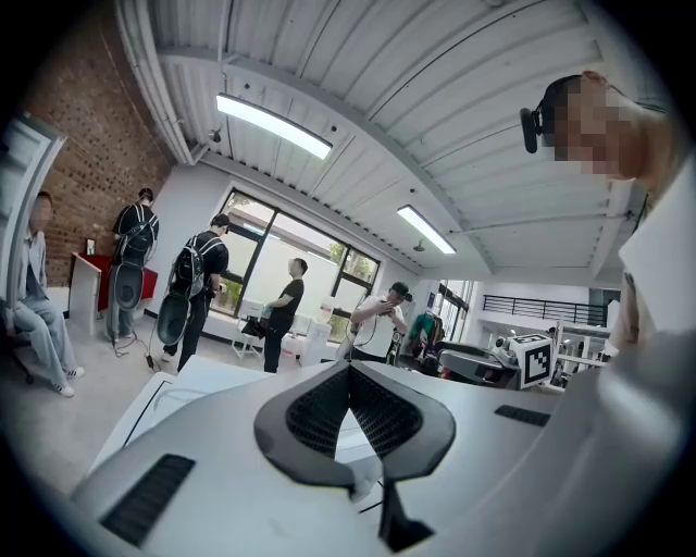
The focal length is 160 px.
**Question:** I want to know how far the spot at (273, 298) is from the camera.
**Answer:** 2.98 meters

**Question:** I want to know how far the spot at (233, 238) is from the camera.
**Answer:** 2.55 meters

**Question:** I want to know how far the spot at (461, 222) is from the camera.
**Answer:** 1.91 meters

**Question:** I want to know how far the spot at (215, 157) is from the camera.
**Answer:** 1.93 meters

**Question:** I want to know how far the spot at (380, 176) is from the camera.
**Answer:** 1.83 meters

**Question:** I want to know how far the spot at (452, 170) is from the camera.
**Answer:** 1.34 meters

